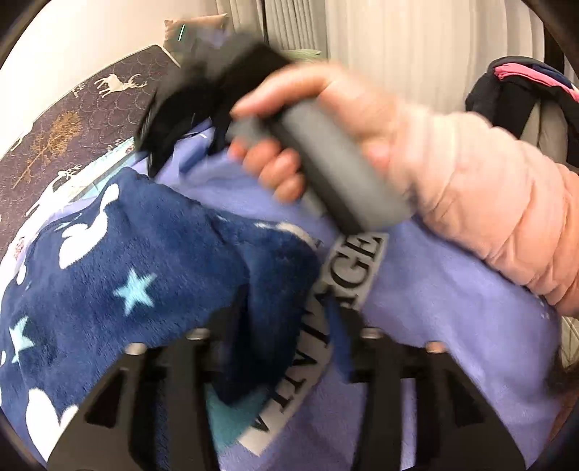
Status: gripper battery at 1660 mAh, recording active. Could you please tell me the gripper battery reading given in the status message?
The gripper battery reading is 1660 mAh.
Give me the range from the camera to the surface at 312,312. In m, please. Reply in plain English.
The scene depth at the surface at 312,312 is 0.120 meters.
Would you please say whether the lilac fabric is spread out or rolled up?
The lilac fabric is spread out.
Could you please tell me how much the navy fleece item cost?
I'm sorry, but I can't tell the price of the navy fleece item from the photo.
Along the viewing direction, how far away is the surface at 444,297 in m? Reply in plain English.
Judging by eye, the surface at 444,297 is 0.110 meters from the camera.
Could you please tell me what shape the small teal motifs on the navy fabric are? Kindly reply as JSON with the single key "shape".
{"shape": "star"}
